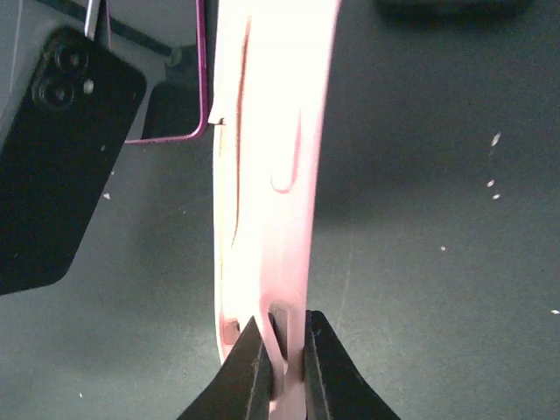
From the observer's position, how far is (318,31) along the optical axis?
57 mm

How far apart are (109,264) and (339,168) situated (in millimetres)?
180

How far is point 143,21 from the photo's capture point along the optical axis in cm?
21.8

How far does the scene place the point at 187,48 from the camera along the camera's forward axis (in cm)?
20.9

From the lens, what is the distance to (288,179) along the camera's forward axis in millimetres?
60

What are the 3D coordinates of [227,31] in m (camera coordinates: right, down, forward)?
(-0.015, -0.057, 0.107)

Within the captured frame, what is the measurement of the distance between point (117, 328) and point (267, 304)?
23.0 centimetres

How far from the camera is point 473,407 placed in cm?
17.3

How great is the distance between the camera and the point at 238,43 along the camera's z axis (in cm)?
10.6

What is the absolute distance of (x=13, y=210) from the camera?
0.522ft

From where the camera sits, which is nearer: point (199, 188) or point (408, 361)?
point (408, 361)

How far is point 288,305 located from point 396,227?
130mm

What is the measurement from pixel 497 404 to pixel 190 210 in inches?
7.88

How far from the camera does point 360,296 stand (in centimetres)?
18.9

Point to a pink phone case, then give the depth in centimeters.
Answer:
(266,175), 5.9 centimeters

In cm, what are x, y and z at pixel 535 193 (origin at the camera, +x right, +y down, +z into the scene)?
(12.1, -0.8, 15.8)

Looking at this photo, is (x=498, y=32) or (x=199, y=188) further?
(x=199, y=188)

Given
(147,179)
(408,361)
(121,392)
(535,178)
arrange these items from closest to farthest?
(535,178) < (408,361) < (147,179) < (121,392)
